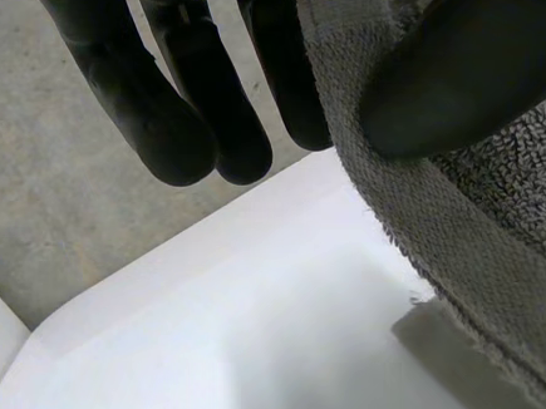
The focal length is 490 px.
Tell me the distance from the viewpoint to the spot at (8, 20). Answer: 0.508 m
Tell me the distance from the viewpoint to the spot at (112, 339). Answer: 0.413 m
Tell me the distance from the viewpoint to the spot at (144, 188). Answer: 0.571 m
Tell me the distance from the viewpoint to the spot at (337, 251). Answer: 0.330 m
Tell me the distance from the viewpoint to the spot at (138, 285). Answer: 0.500 m
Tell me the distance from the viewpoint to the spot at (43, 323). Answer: 0.566 m
